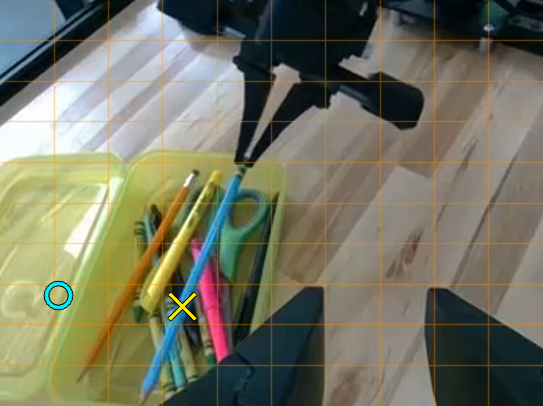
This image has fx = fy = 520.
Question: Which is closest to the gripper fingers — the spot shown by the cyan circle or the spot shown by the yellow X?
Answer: spot shown by the yellow X

